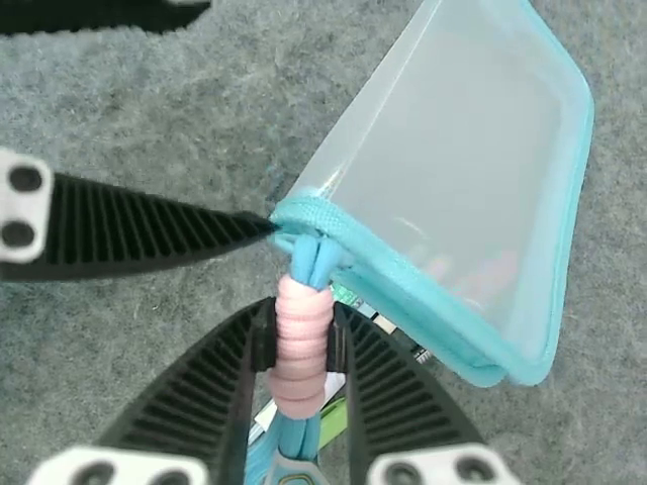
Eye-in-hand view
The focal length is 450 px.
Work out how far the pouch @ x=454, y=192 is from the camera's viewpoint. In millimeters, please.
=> 249 mm
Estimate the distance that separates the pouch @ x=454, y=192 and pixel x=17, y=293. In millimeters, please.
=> 235 mm
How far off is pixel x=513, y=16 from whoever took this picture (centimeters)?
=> 28.8 cm
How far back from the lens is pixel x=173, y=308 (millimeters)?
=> 247 mm
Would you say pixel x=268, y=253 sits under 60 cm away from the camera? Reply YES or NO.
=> YES
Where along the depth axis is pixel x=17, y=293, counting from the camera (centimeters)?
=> 23.5 cm
